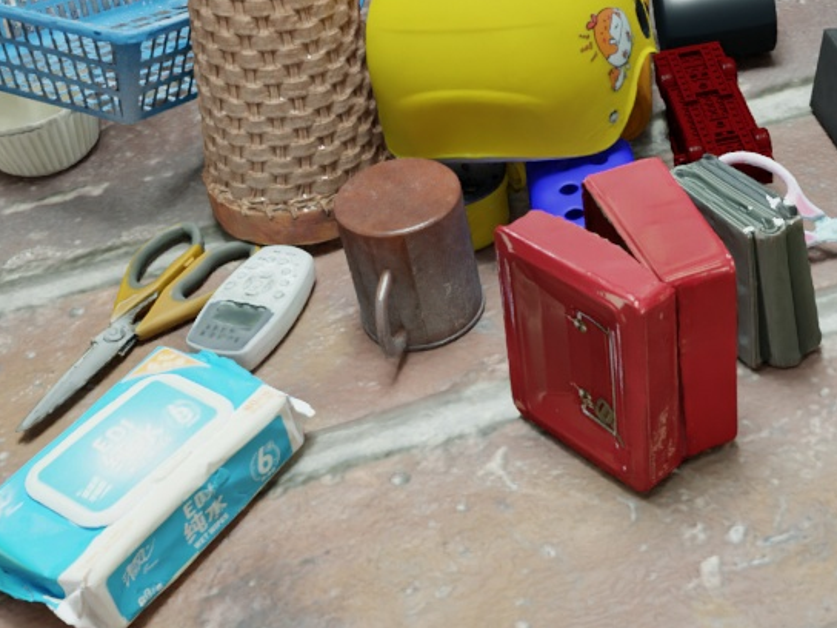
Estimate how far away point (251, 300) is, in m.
0.99
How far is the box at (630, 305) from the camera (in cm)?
86.6
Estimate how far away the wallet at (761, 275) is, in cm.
91.5
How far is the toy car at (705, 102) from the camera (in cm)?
109.3
